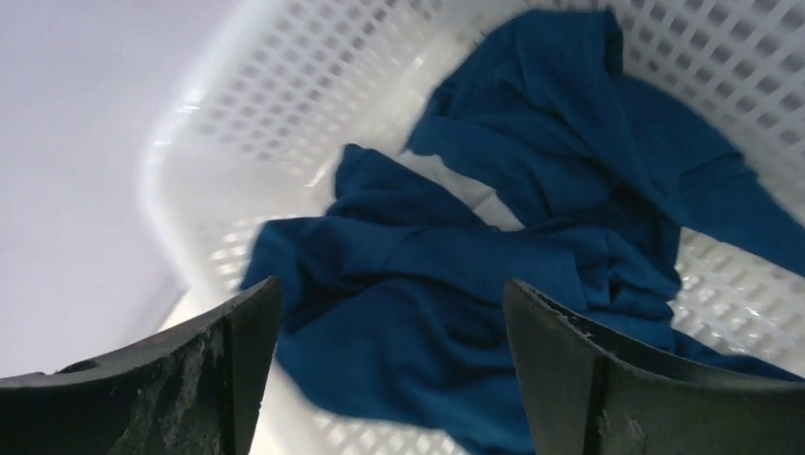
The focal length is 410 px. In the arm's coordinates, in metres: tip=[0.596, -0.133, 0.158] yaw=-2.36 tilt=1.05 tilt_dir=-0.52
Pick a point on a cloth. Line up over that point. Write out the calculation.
Cloth: at (608, 170)
Spot straight below the gripper: (436, 285)
Gap right in the image ≈ 0.077 m
Gap up in the image ≈ 0.058 m
Image right, in the arm's axes = (cos(yaw), sin(yaw)) = (cos(-2.36), sin(-2.36)) = (-0.710, -0.704)
Image up, in the arm's axes = (-sin(yaw), cos(yaw)) = (0.704, -0.710)
Move = gap right × image right + gap up × image up = 0.077 × (-0.710, -0.704) + 0.058 × (0.704, -0.710) = (-0.014, -0.095) m
Goal = tip + move = (0.596, -0.133) + (-0.014, -0.095) = (0.582, -0.228) m
Distance to move = √((-0.014)² + (-0.095)²) = 0.096 m
Lined up before moving (within 0.02 m)? 0.096 ≥ 0.02, so no
